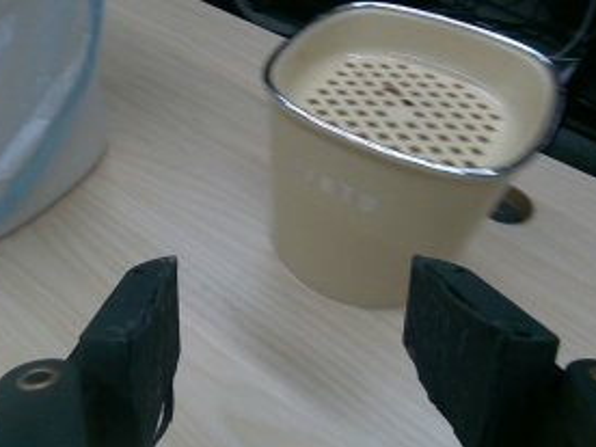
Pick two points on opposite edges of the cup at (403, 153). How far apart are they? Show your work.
True size ≈ 14.3 cm
Opposite edges: (274, 53), (485, 218)
Size in pixels = √((485 - 274)² + (218 - 53)²) = 268 px
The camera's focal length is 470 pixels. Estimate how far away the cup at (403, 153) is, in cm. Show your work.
Distance from the camera = focal length · true size / size in pixels = 470 · 14.3 / 268 = 25.1 cm
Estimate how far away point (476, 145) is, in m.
0.25
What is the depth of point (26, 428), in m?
0.06
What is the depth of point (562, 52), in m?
1.67
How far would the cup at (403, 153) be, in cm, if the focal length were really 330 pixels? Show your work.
Distance from the camera = focal length · true size / size in pixels = 330 · 14.3 / 268 = 17.6 cm
